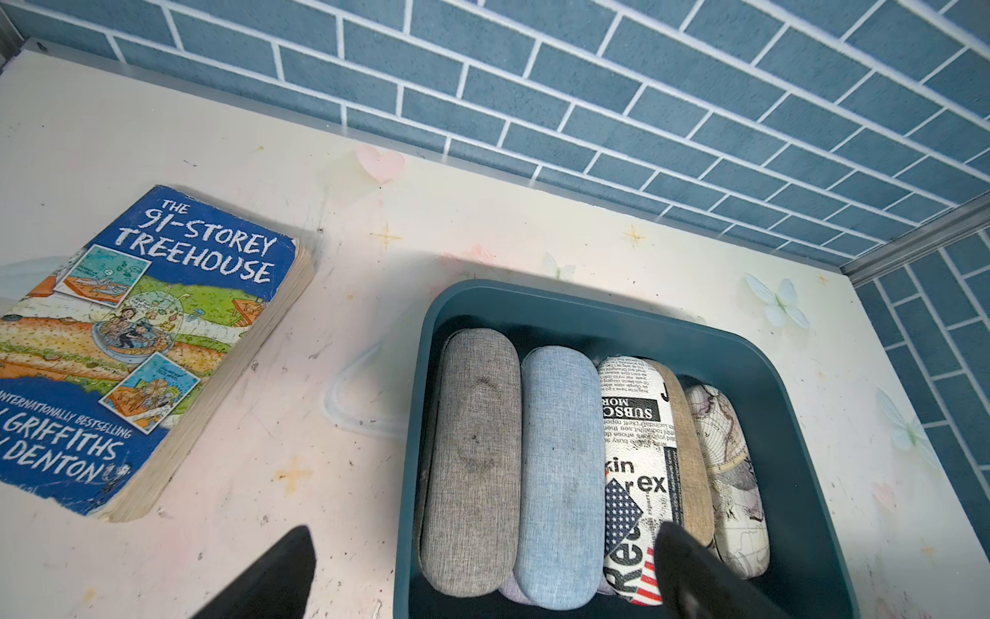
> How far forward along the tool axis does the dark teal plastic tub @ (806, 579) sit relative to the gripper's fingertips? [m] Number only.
0.102
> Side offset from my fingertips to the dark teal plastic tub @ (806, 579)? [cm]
26.2 right
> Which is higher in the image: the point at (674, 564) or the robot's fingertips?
the robot's fingertips
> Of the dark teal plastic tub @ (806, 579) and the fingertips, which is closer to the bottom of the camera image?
the dark teal plastic tub @ (806, 579)
